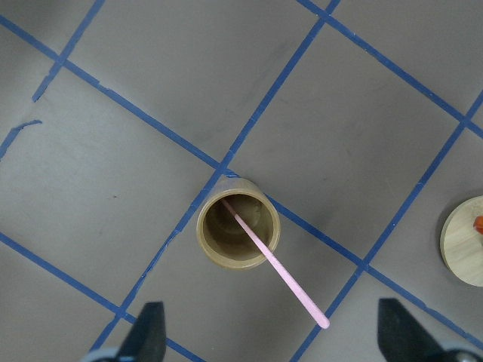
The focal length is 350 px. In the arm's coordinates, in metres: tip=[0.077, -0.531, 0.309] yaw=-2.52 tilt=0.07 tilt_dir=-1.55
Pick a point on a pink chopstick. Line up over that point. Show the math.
Pink chopstick: at (311, 307)
Going straight down, the gripper lands at: (247, 228)
Gap right in the picture ~ 0.045 m
Gap up in the picture ~ -0.044 m
Picture right, in the arm's axes = (cos(yaw), sin(yaw)) = (cos(-2.52), sin(-2.52)) = (-0.813, -0.582)
Picture up, in the arm's axes = (-sin(yaw), cos(yaw)) = (0.582, -0.813)
Move = gap right * picture right + gap up * picture up = 0.045 * (-0.813, -0.582) + (-0.044) * (0.582, -0.813) = (-0.062, 0.010) m
New position = tip + move = (0.077, -0.531) + (-0.062, 0.010) = (0.015, -0.521) m
Distance to move = sqrt((-0.062)**2 + 0.010**2) = 0.063 m
Lined up already (within 0.02 m)? 0.063 >= 0.02, so no
